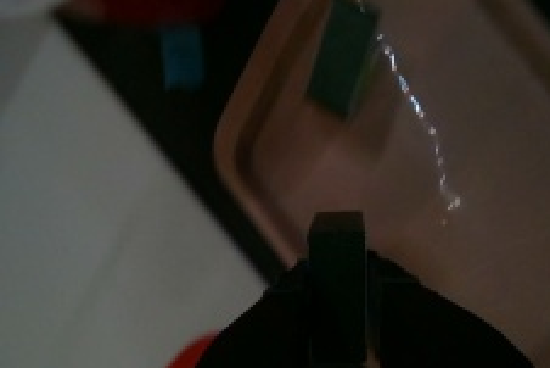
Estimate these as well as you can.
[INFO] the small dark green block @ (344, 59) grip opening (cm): 2.8
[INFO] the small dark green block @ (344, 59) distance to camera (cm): 19.6
